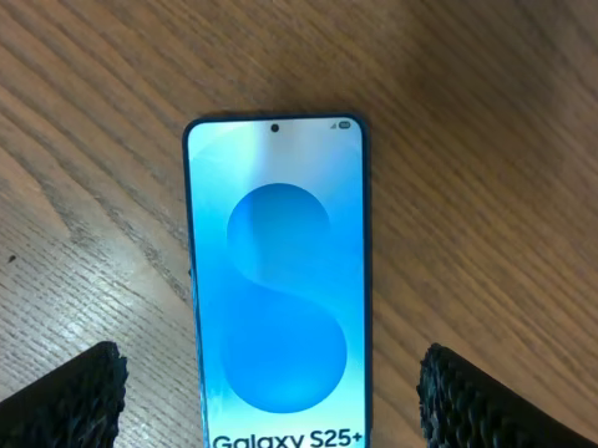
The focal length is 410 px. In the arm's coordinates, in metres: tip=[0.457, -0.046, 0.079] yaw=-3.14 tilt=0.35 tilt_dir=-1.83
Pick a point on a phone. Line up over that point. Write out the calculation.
Phone: pixel (277, 176)
Where the gripper would land: (256, 283)
Offset right in the picture ≈ 0.008 m
Offset up in the picture ≈ 0.045 m
Picture right, in the arm's axes = (cos(yaw), sin(yaw)) = (cos(-3.14), sin(-3.14)) = (-1.000, -0.002)
Picture up, in the arm's axes = (-sin(yaw), cos(yaw)) = (0.002, -1.000)
Move = offset right · picture right + offset up · picture up = 0.008 · (-1.000, -0.002) + 0.045 · (0.002, -1.000) = (-0.008, -0.045) m
Goal = tip + move = (0.457, -0.046) + (-0.008, -0.045) = (0.449, -0.091) m
Length of the move = √((-0.008)² + (-0.045)²) = 0.046 m
Lined up already (within 0.02 m)? 0.046 ≥ 0.02, so no
